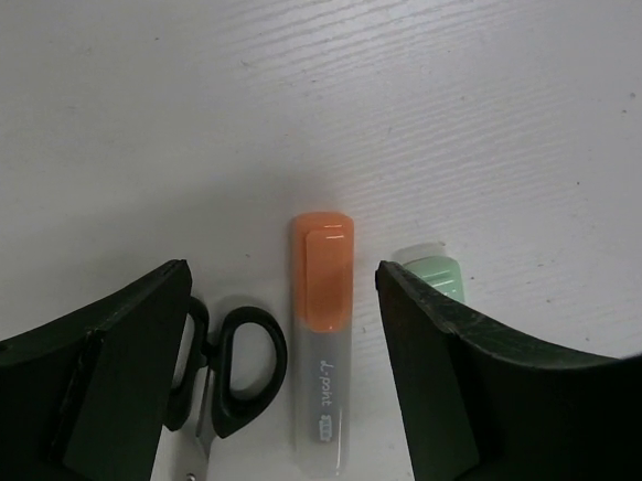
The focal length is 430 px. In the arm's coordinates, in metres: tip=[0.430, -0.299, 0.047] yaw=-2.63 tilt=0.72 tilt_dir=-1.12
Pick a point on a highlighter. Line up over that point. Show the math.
Highlighter: pixel (322, 235)
Spot straight below the gripper: (281, 251)
Offset right in the image ≈ 0.015 m
Offset up in the image ≈ 0.009 m
Image right, in the arm's axes = (cos(yaw), sin(yaw)) = (cos(-2.63), sin(-2.63)) = (-0.872, -0.490)
Image up, in the arm's axes = (-sin(yaw), cos(yaw)) = (0.490, -0.872)
Move = offset right · image right + offset up · image up = 0.015 · (-0.872, -0.490) + 0.009 · (0.490, -0.872) = (-0.009, -0.015) m
Goal = tip + move = (0.430, -0.299) + (-0.009, -0.015) = (0.421, -0.314) m
Distance to move = √((-0.009)² + (-0.015)²) = 0.017 m
Already lined up (within 0.02 m)? 0.017 < 0.02, so yes
